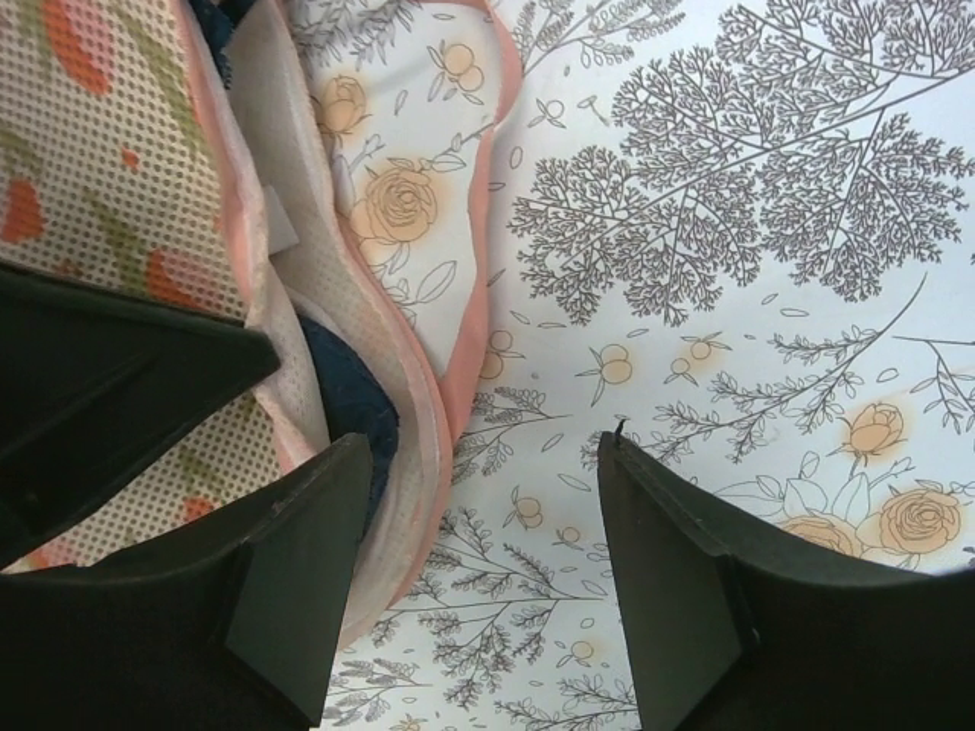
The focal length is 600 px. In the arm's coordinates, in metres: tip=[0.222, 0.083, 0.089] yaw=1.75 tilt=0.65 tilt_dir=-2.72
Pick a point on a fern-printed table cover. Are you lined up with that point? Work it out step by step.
Fern-printed table cover: pixel (733, 221)
Spot straight below the gripper: (523, 372)
Offset right in the image ≈ 0.070 m
Offset up in the image ≈ 0.055 m
Image right, in the arm's axes = (cos(yaw), sin(yaw)) = (cos(1.75), sin(1.75)) = (-0.178, 0.984)
Image up, in the arm's axes = (-sin(yaw), cos(yaw)) = (-0.984, -0.178)
Move = offset right × image right + offset up × image up = 0.070 × (-0.178, 0.984) + 0.055 × (-0.984, -0.178) = (-0.067, 0.059) m
New position = tip + move = (0.222, 0.083) + (-0.067, 0.059) = (0.155, 0.142) m
Distance to move = √((-0.067)² + 0.059²) = 0.089 m
Lined up (within 0.02 m)? 0.089 ≥ 0.02, so no
